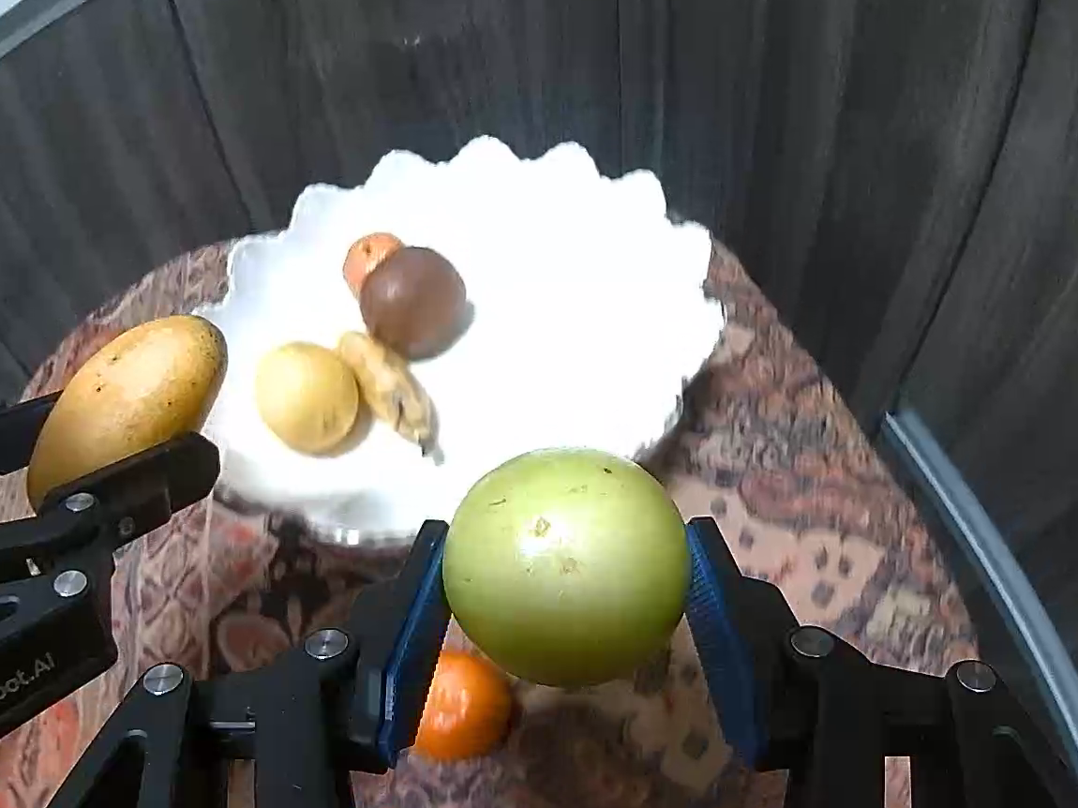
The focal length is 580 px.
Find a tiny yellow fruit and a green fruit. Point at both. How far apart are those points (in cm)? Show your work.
Tiny yellow fruit: pixel (306, 388), depth ≈ 25.3 cm
Green fruit: pixel (566, 548), depth ≈ 8.8 cm
Difference in the image plane ≈ 12.4 cm
Depth difference = 25.3 - 8.8 = 16.5 cm
Straight-line distance = sqrt(difference in the image plane^2 + depth difference^2) = sqrt(12.4^2 + 16.5^2) = 20.6 cm
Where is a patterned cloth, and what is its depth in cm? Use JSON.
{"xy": [613, 790], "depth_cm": 17.9}
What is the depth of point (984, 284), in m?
0.25
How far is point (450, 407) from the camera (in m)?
0.30
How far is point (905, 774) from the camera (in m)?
0.16
